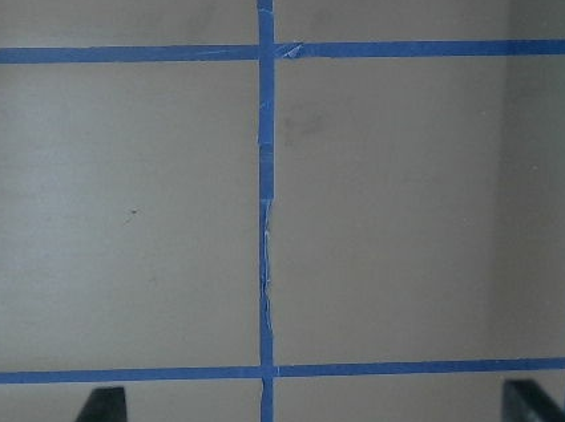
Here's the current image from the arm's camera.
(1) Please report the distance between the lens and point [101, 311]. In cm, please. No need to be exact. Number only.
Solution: 46
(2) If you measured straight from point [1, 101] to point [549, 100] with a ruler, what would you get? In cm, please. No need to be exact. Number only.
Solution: 37
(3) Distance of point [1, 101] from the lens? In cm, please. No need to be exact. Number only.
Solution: 40
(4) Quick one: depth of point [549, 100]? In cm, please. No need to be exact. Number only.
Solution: 42
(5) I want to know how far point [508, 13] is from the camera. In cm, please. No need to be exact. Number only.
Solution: 40
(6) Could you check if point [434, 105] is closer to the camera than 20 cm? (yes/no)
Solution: No.
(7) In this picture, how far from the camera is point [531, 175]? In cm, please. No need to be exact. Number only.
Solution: 44
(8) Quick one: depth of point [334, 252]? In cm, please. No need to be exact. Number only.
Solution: 45
